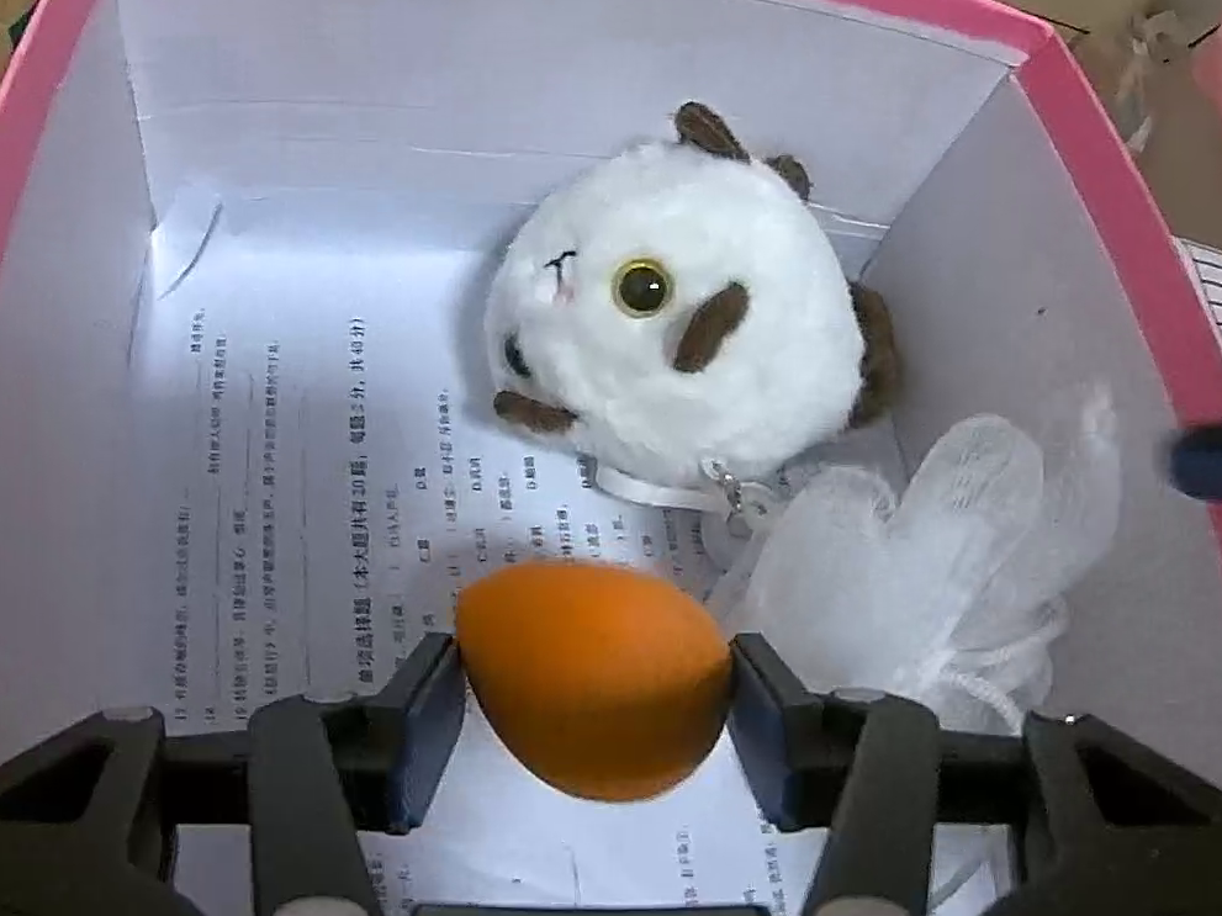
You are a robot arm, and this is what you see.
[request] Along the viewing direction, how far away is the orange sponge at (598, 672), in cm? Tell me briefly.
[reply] The estimated depth of the orange sponge at (598, 672) from the camera is 13 cm.
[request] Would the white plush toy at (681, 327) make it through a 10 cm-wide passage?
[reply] yes
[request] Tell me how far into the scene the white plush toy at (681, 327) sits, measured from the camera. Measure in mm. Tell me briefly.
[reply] In camera coordinates, the white plush toy at (681, 327) has a depth of 166 mm.
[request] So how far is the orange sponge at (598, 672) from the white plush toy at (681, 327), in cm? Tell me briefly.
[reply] From the orange sponge at (598, 672) to the white plush toy at (681, 327) it is 7 cm.
